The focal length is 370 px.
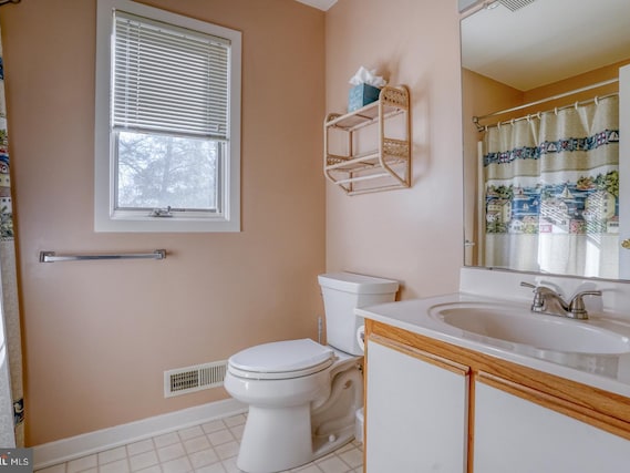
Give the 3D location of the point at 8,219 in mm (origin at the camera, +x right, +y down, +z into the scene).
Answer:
(-1252, -68, 1477)

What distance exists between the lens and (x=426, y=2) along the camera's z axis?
1.66 meters

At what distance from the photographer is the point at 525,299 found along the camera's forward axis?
1289 mm

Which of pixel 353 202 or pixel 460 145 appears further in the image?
pixel 353 202

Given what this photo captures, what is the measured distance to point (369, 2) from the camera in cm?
200

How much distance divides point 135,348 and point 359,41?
6.66 ft

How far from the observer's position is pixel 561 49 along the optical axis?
1255 mm

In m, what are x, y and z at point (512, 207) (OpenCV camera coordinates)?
(0.75, -0.11, 1.40)

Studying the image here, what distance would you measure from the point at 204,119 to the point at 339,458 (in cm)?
183

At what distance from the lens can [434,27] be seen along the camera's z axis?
162cm

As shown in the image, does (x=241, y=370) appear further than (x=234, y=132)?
No

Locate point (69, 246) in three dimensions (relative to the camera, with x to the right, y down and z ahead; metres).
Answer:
(-1.12, 0.05, 1.66)

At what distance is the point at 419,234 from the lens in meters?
1.71

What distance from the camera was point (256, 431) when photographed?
1.57 metres

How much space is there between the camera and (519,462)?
2.49 feet

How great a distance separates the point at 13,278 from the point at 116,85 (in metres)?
0.98

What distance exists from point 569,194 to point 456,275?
0.51 m

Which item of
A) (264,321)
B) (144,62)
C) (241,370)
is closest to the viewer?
(241,370)

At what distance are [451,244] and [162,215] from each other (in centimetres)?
141

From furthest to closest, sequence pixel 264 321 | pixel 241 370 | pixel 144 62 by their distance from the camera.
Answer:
pixel 264 321 → pixel 144 62 → pixel 241 370

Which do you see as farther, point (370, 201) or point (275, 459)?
point (370, 201)

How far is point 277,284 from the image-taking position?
86.2 inches

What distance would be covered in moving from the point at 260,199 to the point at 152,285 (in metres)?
0.74
